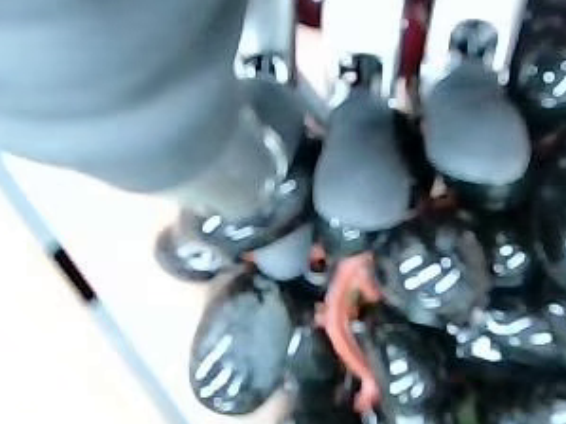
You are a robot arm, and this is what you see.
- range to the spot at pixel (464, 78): 11 centimeters
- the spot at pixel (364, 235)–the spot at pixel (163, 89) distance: 6 centimeters
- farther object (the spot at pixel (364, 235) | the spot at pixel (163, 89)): the spot at pixel (364, 235)
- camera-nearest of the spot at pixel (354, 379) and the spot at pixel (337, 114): the spot at pixel (337, 114)
